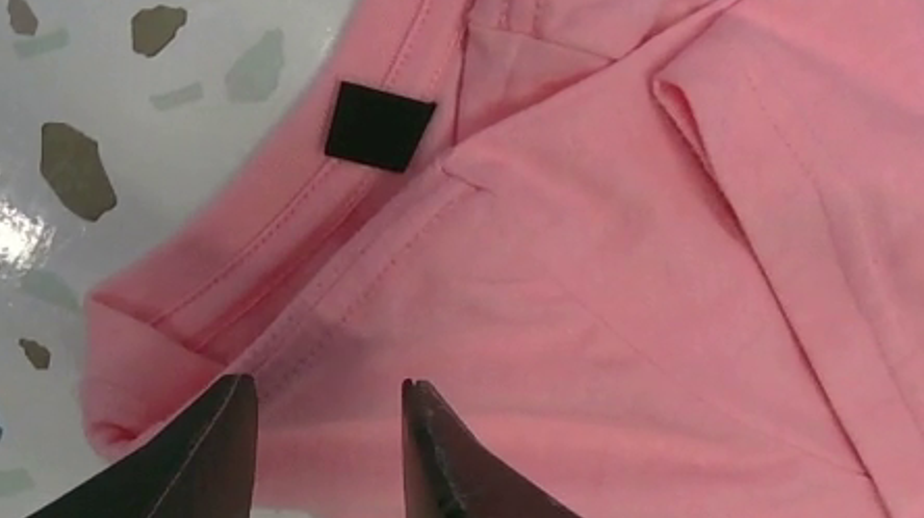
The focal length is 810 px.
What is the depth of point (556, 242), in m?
0.181
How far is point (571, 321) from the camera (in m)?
0.187
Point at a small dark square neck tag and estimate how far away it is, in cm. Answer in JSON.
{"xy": [379, 125], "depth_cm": 17.1}
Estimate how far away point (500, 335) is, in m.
0.184
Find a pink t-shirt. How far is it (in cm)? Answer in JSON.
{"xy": [698, 244], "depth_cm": 18.8}
